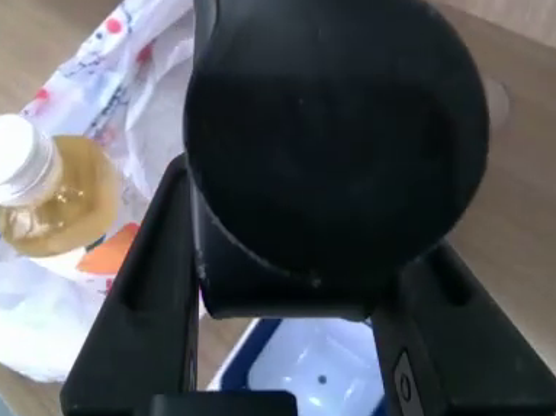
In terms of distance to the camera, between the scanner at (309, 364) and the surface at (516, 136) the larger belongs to the surface at (516, 136).
